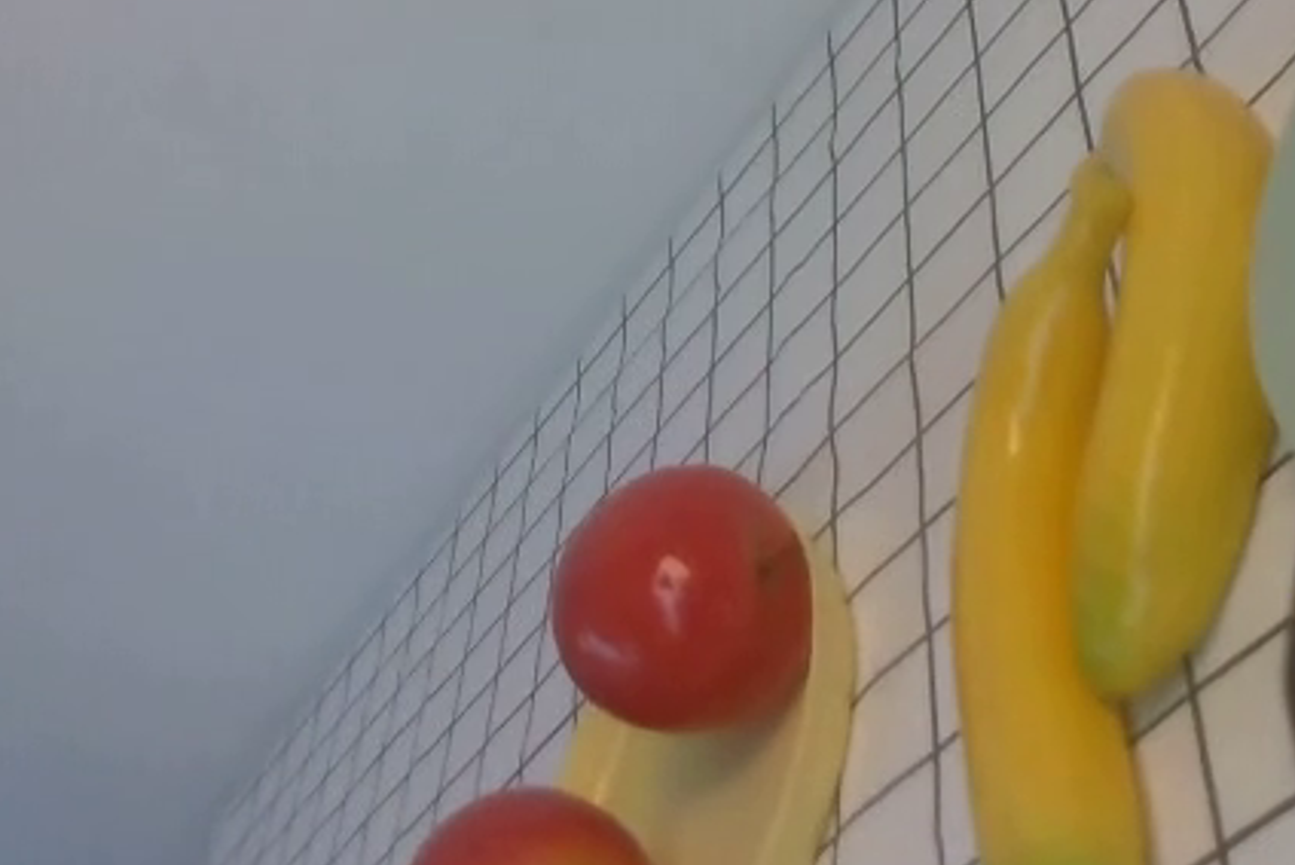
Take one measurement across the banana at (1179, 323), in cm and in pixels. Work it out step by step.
Actual span ≈ 15.4 cm
Opposite edges: (1162, 676), (1191, 75)
Span in pixels = sqrt((1191 - 1162)^2 + (676 - 75)^2) = 602 px
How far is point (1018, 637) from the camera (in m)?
0.427
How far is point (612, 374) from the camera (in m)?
0.876
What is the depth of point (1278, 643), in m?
0.399
